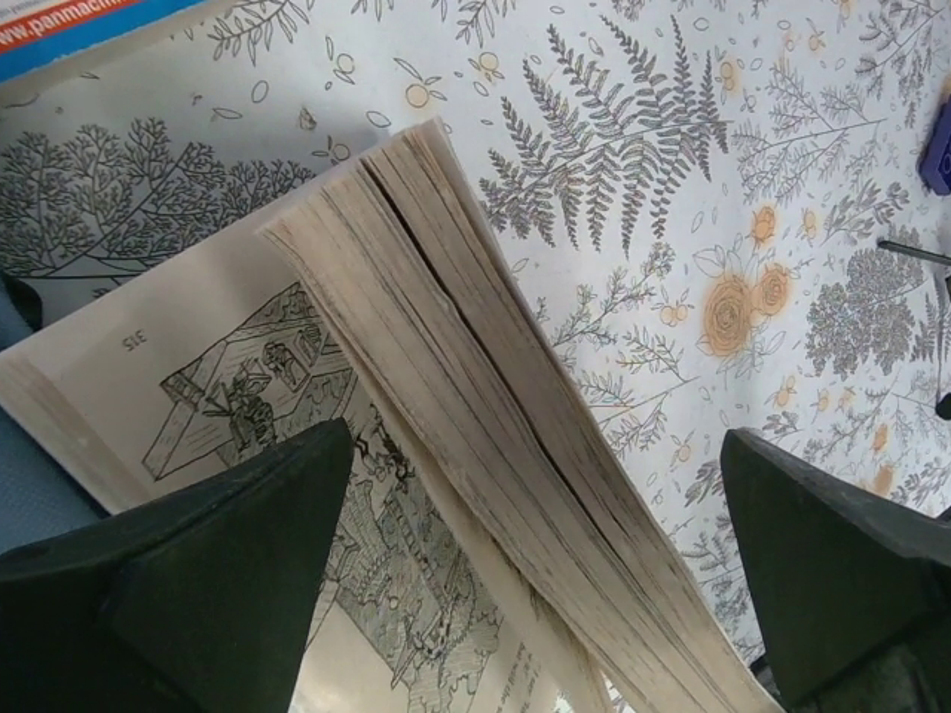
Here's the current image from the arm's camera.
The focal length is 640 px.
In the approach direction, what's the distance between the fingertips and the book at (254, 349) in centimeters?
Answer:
1.2 centimeters
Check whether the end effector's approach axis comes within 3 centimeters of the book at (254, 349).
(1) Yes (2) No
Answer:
2
